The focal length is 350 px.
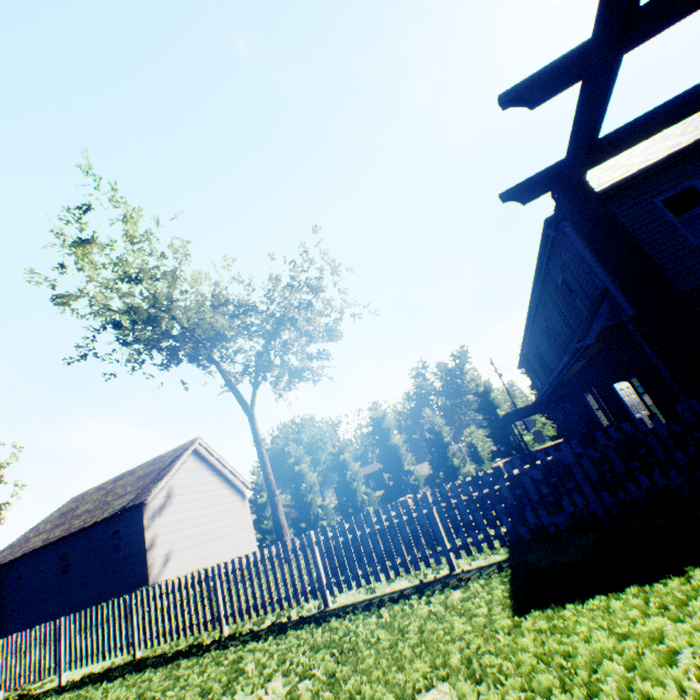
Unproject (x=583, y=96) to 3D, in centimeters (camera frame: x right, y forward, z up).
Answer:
(118, 177, 128)

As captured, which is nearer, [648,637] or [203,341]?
[648,637]

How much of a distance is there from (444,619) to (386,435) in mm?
33286

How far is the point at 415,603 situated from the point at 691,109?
637 centimetres

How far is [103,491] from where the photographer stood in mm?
28922

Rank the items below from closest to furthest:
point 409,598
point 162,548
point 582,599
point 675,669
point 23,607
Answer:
point 675,669 → point 582,599 → point 409,598 → point 162,548 → point 23,607

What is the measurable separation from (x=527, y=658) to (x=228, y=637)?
685 cm

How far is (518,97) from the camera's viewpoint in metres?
1.79

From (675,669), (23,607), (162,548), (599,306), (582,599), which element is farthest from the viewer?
(23,607)

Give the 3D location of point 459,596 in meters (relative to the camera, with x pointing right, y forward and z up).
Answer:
(1.51, 4.81, -3.39)

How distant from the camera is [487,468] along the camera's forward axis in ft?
160

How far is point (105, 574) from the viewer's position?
22.3 m

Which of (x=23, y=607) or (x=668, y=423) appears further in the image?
(x=23, y=607)

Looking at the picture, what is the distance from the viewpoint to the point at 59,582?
23.7 metres

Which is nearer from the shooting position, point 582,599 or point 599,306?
point 582,599

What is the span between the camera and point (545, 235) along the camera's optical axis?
10.6 metres

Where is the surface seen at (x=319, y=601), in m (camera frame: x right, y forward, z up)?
(-0.64, 7.43, -5.33)

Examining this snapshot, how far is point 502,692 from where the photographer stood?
103 inches

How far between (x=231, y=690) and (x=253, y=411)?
17.5 m

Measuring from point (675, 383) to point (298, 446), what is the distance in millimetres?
37179

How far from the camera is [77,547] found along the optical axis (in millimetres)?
23844

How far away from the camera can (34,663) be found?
9.45m

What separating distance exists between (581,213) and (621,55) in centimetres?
90
